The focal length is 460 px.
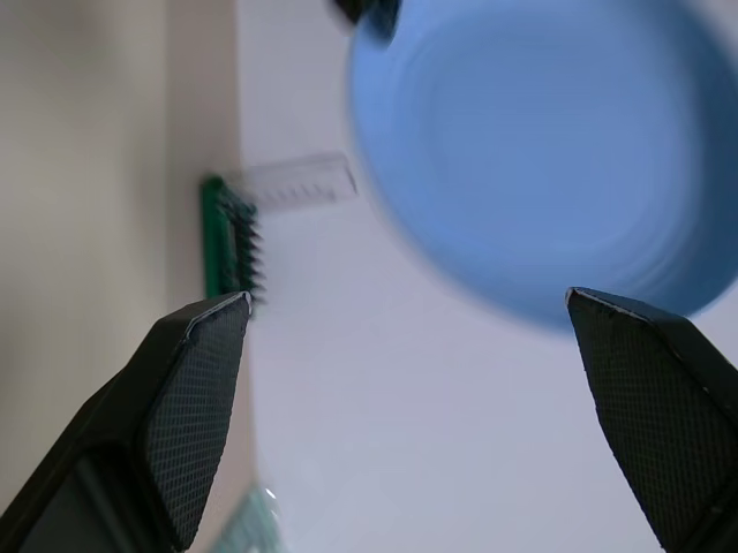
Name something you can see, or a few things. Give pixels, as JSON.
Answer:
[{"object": "blue plate", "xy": [542, 151]}]

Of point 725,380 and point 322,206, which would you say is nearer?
point 725,380

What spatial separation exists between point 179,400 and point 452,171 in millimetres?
143

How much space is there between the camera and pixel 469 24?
0.617 ft

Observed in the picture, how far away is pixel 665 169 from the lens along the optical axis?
0.195 meters

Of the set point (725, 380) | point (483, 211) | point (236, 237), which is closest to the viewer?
point (725, 380)

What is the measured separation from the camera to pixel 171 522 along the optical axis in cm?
6.3

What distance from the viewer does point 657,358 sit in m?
0.071

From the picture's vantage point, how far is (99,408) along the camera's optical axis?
0.060 m

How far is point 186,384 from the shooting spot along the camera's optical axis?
2.69 inches

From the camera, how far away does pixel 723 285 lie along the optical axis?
170 mm

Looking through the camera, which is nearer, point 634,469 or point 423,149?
point 634,469

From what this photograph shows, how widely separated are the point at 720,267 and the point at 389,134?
0.138 m

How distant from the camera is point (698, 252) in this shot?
18.0 cm

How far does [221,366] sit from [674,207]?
0.641ft

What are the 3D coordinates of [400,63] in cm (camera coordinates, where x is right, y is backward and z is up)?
(1.6, -18.1, 8.4)

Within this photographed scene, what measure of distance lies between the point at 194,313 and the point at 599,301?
77 mm

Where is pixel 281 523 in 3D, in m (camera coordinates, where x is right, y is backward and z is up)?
(-0.109, -0.635, -0.348)
